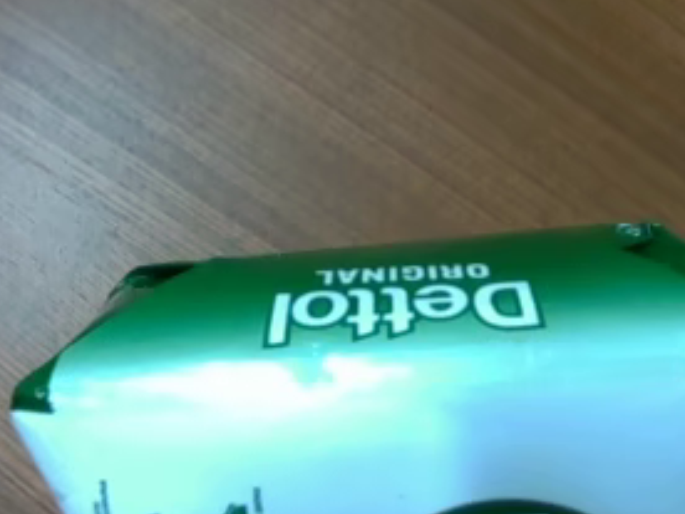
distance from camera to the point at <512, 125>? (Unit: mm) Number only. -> 375
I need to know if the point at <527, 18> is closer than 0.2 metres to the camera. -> No
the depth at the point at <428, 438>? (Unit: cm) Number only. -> 5.7
